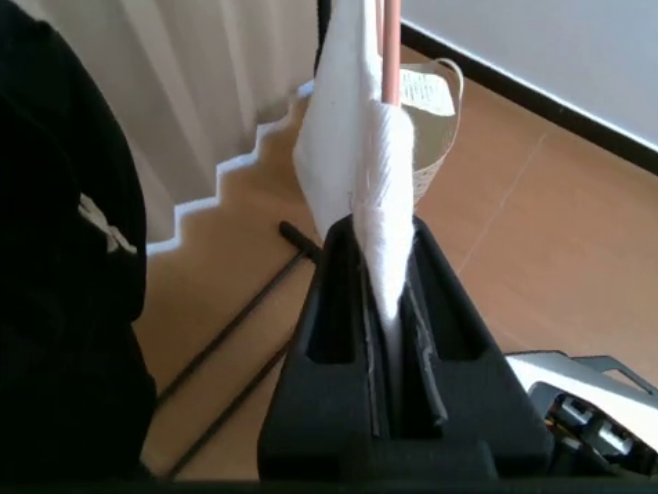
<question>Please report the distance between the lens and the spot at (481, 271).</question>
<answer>Roughly 1.41 m.</answer>
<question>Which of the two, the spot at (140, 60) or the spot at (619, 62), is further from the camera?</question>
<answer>My answer is the spot at (619, 62).</answer>
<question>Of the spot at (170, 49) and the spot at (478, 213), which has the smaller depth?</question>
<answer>The closer one is the spot at (170, 49).</answer>
